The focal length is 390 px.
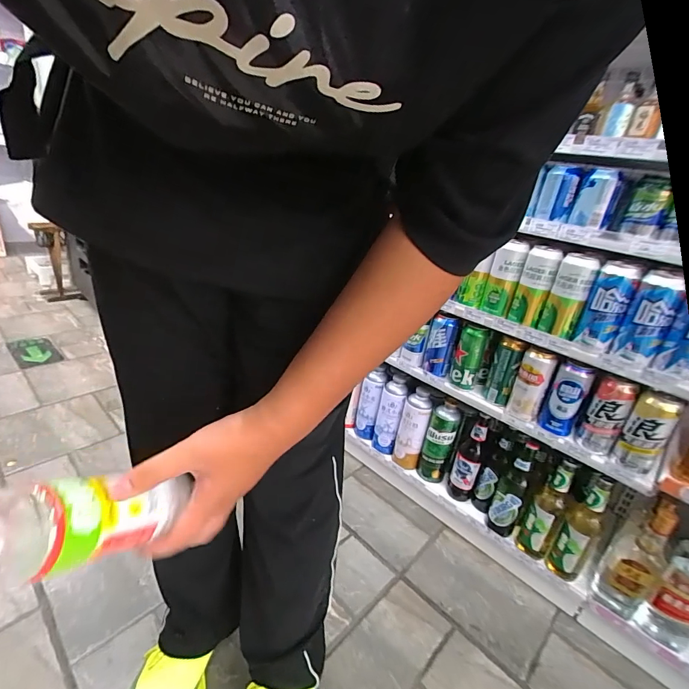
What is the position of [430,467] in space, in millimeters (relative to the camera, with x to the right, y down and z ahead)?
(237, 338, 1065)

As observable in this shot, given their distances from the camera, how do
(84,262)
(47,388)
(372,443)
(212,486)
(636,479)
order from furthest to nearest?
(84,262) → (47,388) → (372,443) → (636,479) → (212,486)

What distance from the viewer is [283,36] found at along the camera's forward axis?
0.567ft

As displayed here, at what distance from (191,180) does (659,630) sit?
1.15 meters

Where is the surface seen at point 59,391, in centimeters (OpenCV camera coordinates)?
(-103.2, 17.1, 139.7)

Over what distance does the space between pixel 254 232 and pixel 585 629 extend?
1082 millimetres

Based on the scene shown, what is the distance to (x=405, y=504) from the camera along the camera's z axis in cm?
115.9

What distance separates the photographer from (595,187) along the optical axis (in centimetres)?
69.5

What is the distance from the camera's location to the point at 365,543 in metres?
1.02

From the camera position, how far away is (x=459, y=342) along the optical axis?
0.96m

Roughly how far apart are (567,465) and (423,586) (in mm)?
438

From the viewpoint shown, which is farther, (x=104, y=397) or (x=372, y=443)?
(x=104, y=397)

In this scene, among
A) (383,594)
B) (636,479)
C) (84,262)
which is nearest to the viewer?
(636,479)

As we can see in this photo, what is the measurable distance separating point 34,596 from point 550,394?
1.15m

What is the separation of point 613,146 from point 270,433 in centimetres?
73.5

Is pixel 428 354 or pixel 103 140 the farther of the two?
pixel 428 354

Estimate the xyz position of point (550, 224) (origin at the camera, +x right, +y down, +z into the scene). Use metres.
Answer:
(0.407, -0.237, 0.761)

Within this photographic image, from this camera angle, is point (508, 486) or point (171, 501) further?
point (508, 486)

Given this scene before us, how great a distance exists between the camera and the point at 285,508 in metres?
0.51

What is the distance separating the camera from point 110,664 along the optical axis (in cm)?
70.7

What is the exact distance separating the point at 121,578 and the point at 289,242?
88.0 cm

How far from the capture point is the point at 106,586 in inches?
32.58

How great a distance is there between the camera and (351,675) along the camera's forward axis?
74.0cm
